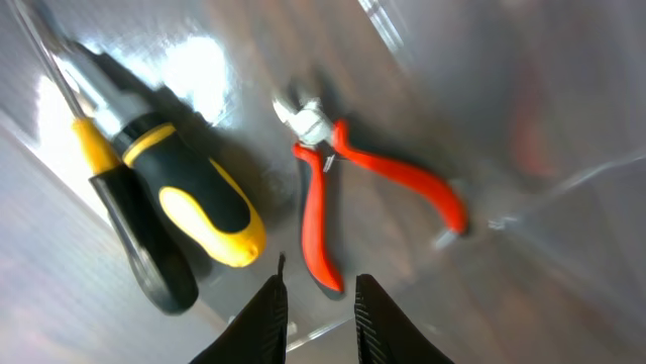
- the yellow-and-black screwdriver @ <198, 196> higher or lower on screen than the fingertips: higher
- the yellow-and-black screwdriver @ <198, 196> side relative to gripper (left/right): left
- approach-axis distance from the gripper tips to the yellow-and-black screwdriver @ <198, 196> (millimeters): 48
